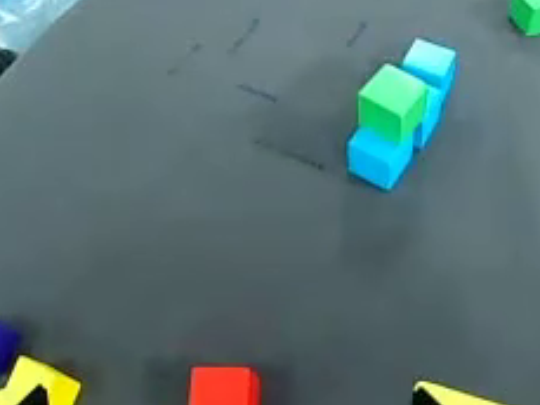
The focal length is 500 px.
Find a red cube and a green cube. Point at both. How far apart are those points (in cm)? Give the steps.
Red cube: at (222, 392), depth ≈ 23.2 cm
Green cube: at (390, 102), depth ≈ 25.6 cm
Offset in the image plane ≈ 17.4 cm
Depth offset = 25.6 − 23.2 = 2.4 cm
Total distance = √(offset in the image plane² + depth offset²) = √(17.4² + 2.4²) = 17.6 cm
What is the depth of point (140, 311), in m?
0.296
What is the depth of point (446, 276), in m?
0.261
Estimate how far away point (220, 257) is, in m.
0.301
